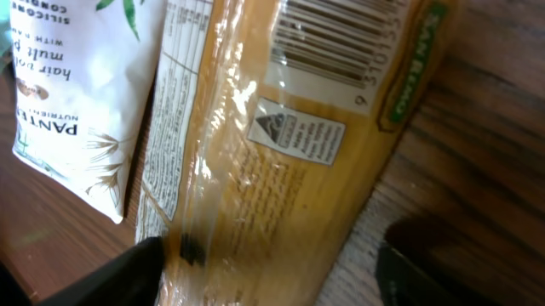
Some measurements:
For the packet near (x=86, y=42), the stationary target, which direction must the barcode near (x=329, y=30) be moved horizontally in the image?
Left.
Suppose the barcode near (x=329, y=30) doesn't move. Would the packet near (x=86, y=42) have to travel farther from the camera or closer to the camera to reach it?
Closer.
